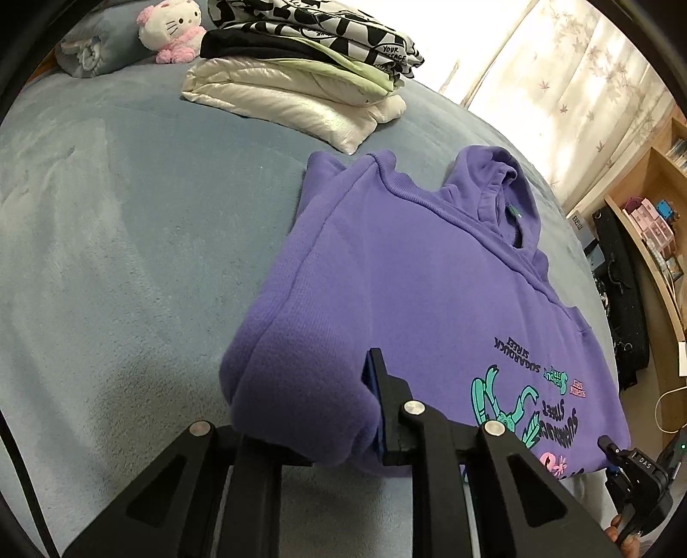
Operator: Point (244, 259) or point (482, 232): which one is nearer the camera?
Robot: Point (244, 259)
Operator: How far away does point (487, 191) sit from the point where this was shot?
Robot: Around 34.1 cm
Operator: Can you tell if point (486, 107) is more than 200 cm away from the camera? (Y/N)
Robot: N
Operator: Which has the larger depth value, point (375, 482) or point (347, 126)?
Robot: Point (347, 126)
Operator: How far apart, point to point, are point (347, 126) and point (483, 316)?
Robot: Around 27.4 cm
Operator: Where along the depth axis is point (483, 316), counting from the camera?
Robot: Around 19.0 cm
